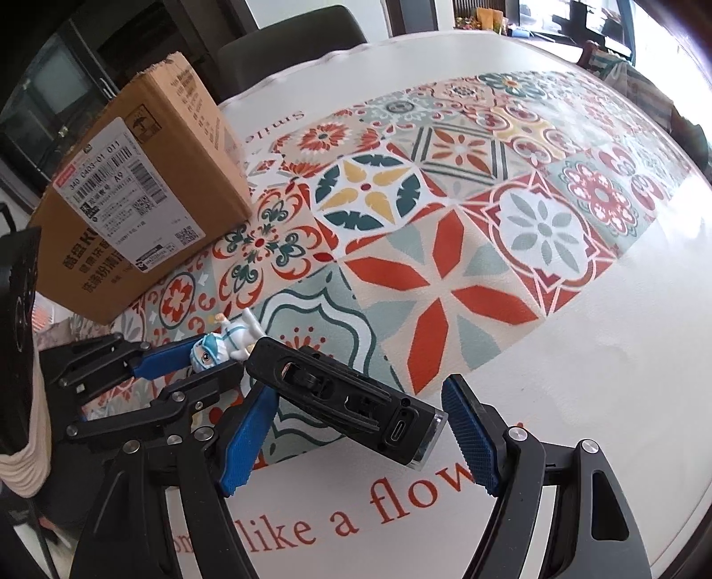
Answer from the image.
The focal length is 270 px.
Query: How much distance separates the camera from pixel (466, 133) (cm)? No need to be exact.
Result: 20 cm
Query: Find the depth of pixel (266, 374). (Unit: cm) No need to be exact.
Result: 11 cm
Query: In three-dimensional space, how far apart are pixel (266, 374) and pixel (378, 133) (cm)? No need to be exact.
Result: 23 cm
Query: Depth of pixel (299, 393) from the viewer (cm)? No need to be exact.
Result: 10 cm
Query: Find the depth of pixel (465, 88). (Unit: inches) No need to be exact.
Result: 9 in
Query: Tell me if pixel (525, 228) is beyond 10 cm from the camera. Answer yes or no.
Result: Yes
